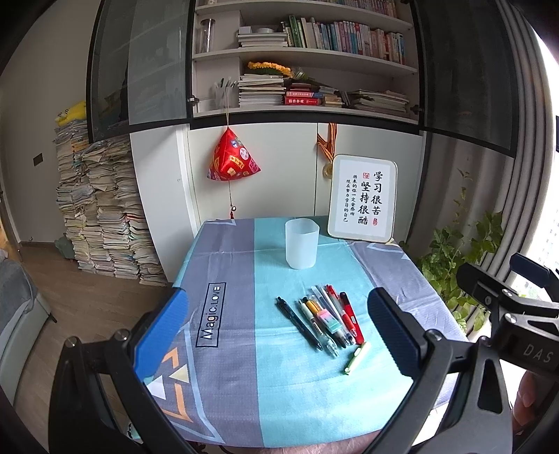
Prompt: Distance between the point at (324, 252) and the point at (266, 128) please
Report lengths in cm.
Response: 52.8cm

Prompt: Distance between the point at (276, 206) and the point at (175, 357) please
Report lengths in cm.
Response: 73.5cm

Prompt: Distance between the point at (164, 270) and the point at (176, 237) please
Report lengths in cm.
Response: 24.8cm

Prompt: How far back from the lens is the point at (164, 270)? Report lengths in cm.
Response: 100.3cm

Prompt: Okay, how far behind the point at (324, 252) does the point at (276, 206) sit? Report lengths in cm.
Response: 38.4cm

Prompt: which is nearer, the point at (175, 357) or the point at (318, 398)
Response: the point at (318, 398)

